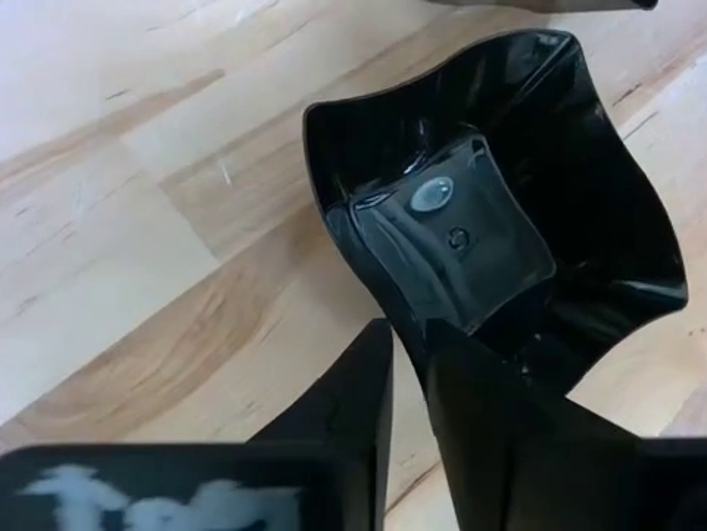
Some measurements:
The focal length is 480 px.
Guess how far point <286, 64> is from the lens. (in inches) approx. 5.7 inches
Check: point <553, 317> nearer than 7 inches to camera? yes
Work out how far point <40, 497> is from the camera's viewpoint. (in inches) approx. 1.4 inches
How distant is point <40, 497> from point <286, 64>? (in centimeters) approx. 13.4 centimeters
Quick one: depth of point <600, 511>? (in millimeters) approx. 40 millimeters
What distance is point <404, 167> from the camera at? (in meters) approx. 0.139 meters
